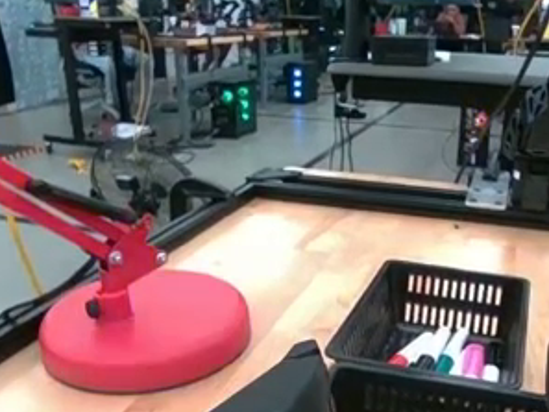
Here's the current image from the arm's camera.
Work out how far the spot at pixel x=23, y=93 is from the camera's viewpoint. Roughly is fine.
386 centimetres.
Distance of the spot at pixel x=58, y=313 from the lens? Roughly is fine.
Roughly 45 centimetres.
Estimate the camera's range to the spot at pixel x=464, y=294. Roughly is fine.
Maybe 44 centimetres.
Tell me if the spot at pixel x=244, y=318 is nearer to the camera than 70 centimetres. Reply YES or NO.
YES.
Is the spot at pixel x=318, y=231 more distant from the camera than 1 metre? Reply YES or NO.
NO.
